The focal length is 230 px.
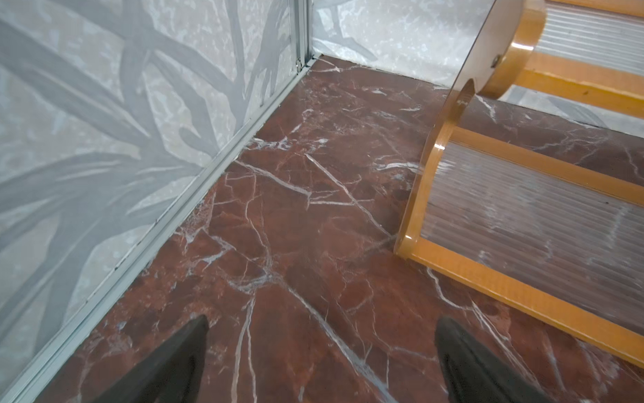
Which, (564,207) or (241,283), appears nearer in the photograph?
(241,283)

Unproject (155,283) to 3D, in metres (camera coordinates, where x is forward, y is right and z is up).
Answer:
(0.208, -0.150, -0.069)

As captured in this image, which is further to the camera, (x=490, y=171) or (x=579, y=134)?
(x=579, y=134)

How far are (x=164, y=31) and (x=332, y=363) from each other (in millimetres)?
328

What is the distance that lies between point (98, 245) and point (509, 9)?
38.2cm

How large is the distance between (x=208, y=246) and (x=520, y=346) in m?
0.283

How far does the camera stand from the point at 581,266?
0.228m

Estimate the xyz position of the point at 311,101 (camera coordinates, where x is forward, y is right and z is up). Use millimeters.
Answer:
(354, -17, 143)

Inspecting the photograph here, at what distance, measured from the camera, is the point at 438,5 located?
13.80 inches

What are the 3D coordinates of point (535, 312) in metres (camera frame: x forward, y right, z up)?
(0.192, 0.173, -0.084)

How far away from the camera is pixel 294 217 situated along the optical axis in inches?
9.75

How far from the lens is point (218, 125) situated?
13.32 inches

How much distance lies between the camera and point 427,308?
0.205 m

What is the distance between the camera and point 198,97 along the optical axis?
0.960ft

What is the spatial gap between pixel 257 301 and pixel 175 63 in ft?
0.826

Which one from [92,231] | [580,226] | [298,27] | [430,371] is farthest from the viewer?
[298,27]

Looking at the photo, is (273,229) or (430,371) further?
(273,229)

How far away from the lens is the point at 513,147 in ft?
0.968

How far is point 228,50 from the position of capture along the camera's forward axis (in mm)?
312

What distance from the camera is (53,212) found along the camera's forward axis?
0.647ft

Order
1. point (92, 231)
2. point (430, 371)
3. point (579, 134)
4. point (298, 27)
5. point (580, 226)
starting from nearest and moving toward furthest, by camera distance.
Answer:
point (430, 371) → point (92, 231) → point (580, 226) → point (579, 134) → point (298, 27)

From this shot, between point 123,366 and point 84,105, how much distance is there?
0.656 ft

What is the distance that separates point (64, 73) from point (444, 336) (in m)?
0.296
